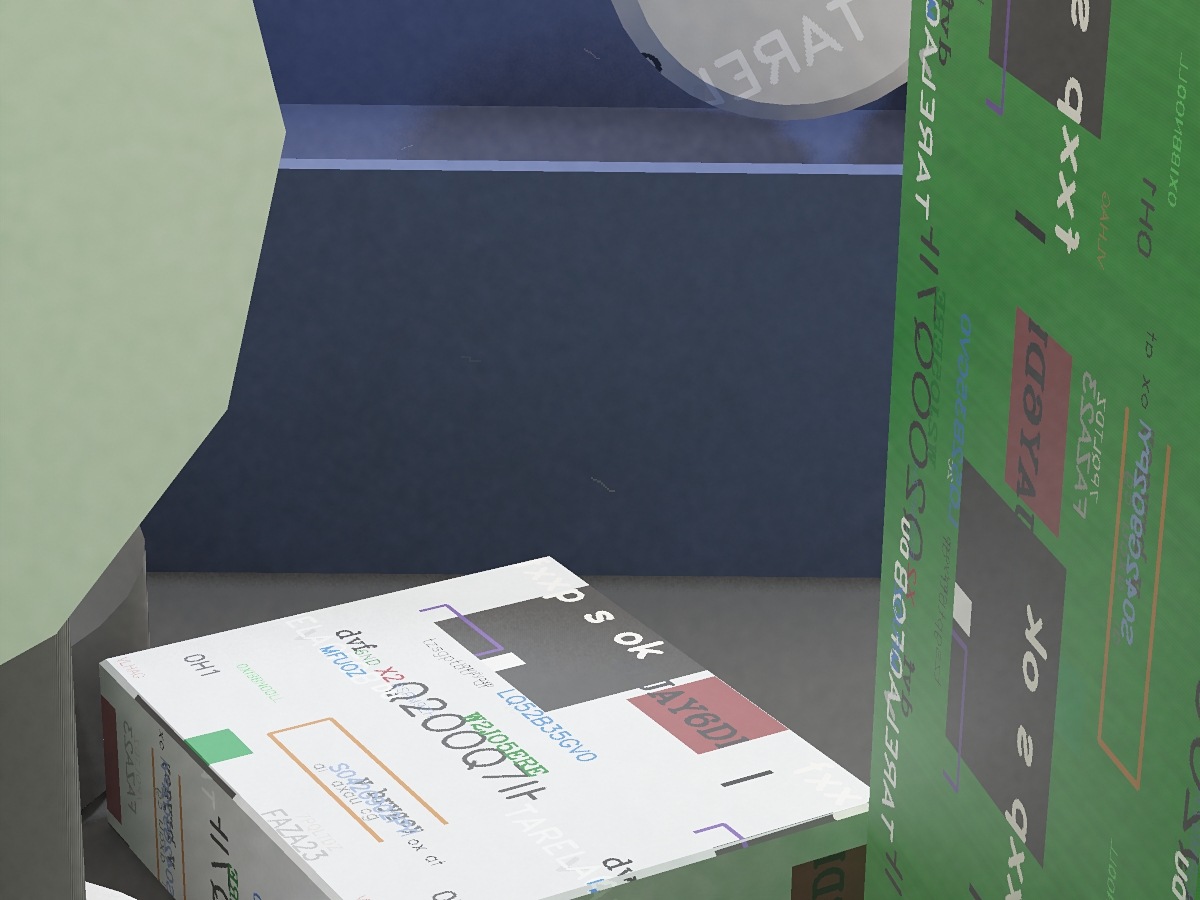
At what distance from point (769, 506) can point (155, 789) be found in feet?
0.473

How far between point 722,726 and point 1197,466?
0.499 feet

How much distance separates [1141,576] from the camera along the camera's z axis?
11.59 inches

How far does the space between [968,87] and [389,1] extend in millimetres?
481

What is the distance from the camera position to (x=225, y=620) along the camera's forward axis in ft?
1.696

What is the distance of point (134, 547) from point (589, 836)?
0.354 feet

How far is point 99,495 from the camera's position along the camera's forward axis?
0.788 ft

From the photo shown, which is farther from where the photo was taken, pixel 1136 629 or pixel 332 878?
pixel 332 878

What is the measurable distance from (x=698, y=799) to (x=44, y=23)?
202 millimetres

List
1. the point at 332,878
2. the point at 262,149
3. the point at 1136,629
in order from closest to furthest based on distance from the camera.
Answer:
the point at 262,149
the point at 1136,629
the point at 332,878

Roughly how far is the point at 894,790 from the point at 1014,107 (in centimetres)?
9.8

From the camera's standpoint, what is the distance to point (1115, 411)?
0.976 ft

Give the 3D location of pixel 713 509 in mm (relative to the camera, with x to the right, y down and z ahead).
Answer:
(20, 11, 531)

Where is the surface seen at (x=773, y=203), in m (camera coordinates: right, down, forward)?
(0.029, -0.042, 0.510)

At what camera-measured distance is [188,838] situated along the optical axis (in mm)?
420

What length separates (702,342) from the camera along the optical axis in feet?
1.704

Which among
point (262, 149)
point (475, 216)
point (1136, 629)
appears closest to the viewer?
point (262, 149)

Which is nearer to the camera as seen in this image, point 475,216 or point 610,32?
point 475,216

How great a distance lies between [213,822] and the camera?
41.0cm

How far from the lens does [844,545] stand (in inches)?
21.03

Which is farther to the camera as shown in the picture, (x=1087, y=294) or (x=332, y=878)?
(x=332, y=878)

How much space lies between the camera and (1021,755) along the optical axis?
1.086ft

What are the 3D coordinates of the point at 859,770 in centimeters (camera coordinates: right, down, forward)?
(4.1, 5.0, 47.0)
